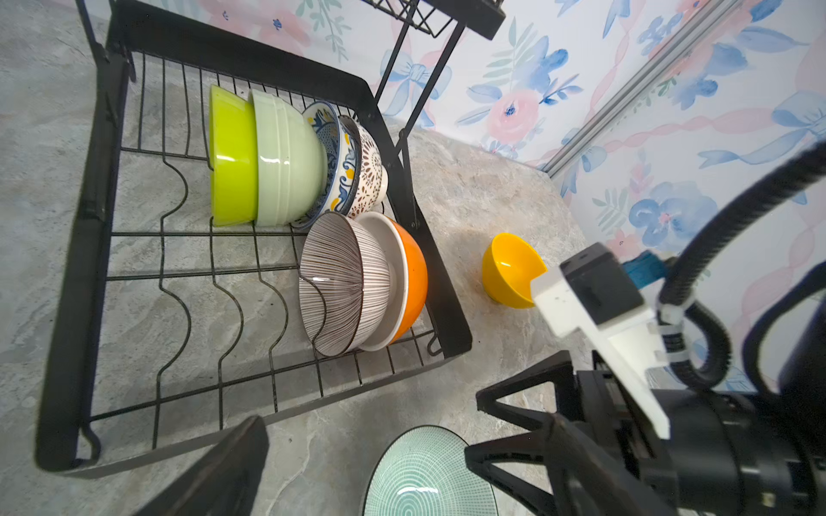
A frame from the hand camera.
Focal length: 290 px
To be placed on the blue-and-yellow patterned bowl at (322, 112), does the yellow bowl at (512, 262) have to go down or up in the frame?
up
If the gripper stays perfectly still, does the blue-and-yellow patterned bowl at (322, 112) have to move to the right to line up with it? Answer yes or no.
yes
If the robot picked up the blue-and-yellow patterned bowl at (322, 112), which horizontal direction would it need to carry it to reach the yellow bowl at (512, 262)?
right
Which way, closer to the camera or farther from it, must the yellow bowl at (512, 262) be carried to arrive at the blue-and-yellow patterned bowl at (322, 112)?
closer
